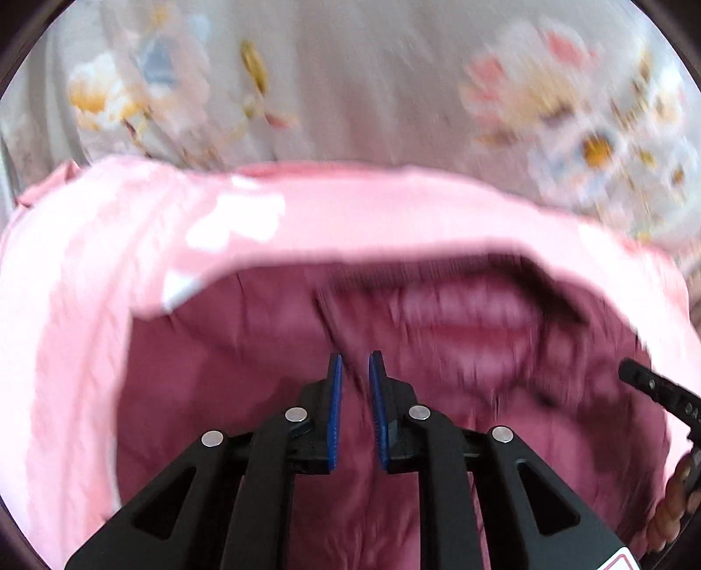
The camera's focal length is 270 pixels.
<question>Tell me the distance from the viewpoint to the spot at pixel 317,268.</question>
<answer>About 21.3 cm from the camera.</answer>
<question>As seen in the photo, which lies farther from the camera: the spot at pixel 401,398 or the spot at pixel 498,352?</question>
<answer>It would be the spot at pixel 498,352.</answer>
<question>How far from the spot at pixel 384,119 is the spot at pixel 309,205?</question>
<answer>They're about 13.5 cm apart.</answer>
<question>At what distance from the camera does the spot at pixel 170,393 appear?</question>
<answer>14.2 cm or so.</answer>
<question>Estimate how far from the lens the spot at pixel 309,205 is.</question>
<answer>Close to 28.8 cm.</answer>
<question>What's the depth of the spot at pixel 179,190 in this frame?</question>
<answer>It's 27.4 cm away.</answer>
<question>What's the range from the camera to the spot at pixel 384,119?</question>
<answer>Approximately 26.5 cm.</answer>
